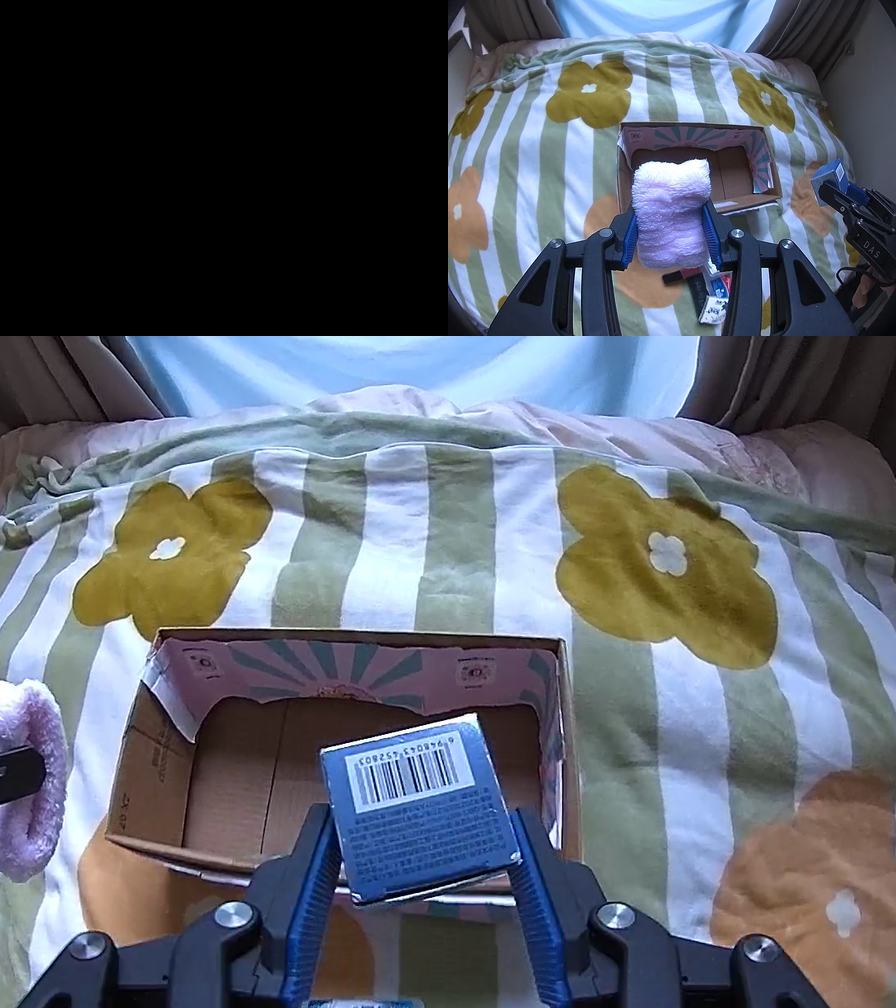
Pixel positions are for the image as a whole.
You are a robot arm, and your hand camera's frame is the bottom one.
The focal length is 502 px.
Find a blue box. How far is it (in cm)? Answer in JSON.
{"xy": [419, 814], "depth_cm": 10.5}
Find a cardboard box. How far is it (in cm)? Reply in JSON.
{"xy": [224, 797], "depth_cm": 39.8}
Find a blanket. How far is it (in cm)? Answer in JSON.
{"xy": [664, 749], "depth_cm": 38.2}
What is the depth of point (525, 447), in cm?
54.3
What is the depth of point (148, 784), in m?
0.34
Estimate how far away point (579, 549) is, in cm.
47.9
